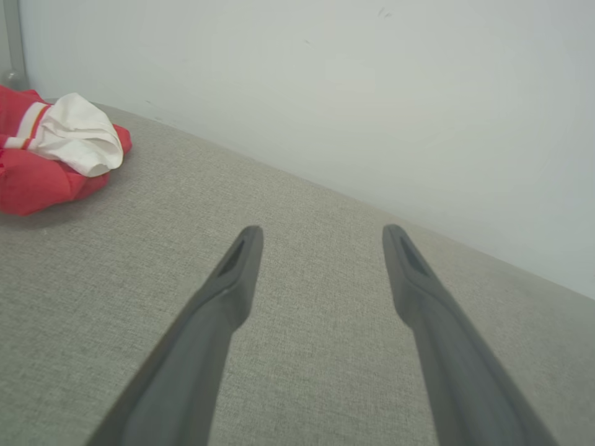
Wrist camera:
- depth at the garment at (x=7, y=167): 21.4 cm
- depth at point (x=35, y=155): 23.8 cm
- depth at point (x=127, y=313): 22.2 cm
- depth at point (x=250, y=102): 60.7 cm
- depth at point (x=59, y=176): 24.4 cm
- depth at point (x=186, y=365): 6.5 cm
